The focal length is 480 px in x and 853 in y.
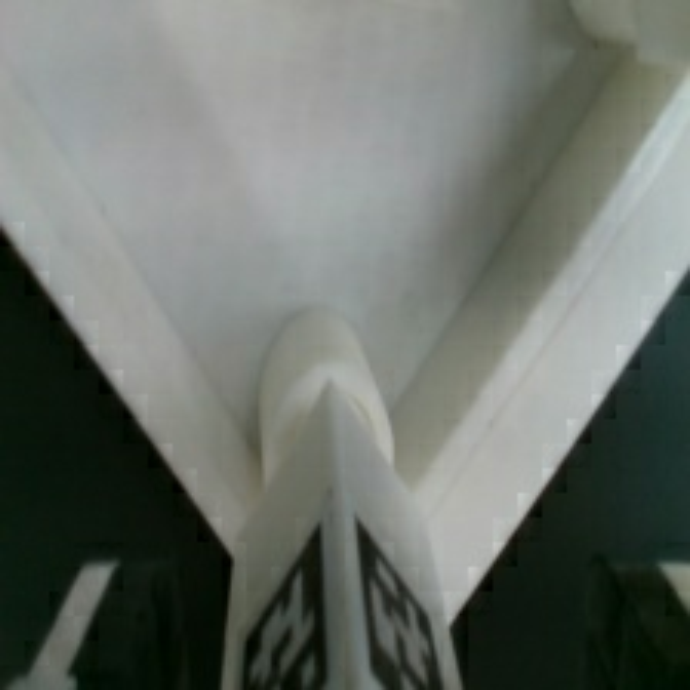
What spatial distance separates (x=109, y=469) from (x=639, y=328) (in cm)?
14.5

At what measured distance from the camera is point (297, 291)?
0.446 feet

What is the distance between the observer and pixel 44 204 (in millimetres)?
97

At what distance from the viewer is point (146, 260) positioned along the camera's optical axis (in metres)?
0.125

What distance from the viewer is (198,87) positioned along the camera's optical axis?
12.1 cm

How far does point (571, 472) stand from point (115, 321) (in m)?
0.148

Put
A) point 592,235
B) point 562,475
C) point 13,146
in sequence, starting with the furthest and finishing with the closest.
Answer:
point 562,475
point 592,235
point 13,146

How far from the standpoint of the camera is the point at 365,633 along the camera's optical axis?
0.229ft

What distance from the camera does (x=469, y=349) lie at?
136mm

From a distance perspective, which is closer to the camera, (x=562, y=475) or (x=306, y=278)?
(x=306, y=278)

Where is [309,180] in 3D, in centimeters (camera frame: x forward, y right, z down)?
(13.1, -1.1, -2.4)

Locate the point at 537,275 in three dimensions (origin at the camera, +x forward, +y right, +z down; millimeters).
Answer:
(129, 50, -10)

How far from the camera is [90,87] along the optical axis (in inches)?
4.55

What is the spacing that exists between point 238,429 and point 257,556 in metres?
0.059

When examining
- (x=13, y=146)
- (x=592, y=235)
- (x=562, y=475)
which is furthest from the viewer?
(x=562, y=475)

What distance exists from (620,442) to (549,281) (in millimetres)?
74

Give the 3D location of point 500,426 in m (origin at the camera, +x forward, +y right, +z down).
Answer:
(0.129, 0.040, 0.013)

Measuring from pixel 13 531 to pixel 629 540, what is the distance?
0.205 m

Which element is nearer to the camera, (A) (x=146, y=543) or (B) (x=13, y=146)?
(B) (x=13, y=146)

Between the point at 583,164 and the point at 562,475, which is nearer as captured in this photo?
the point at 583,164

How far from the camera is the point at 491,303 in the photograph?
13.8 centimetres

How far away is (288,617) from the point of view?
8.0 cm

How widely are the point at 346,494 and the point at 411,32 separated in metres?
0.080
